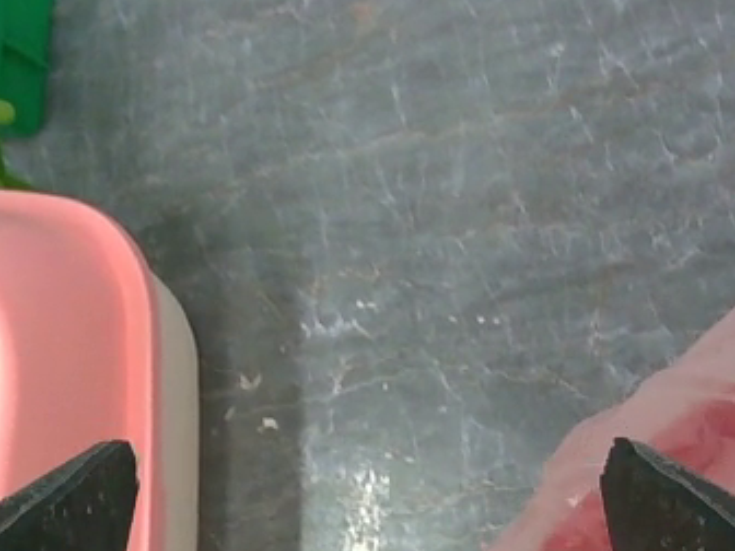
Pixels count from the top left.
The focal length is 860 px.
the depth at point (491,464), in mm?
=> 383mm
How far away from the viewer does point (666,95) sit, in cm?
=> 39.0cm
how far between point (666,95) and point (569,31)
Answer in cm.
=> 5.6cm
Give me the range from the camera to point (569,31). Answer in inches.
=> 16.2in
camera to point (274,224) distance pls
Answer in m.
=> 0.446m
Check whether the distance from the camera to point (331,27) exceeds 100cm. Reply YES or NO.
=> NO
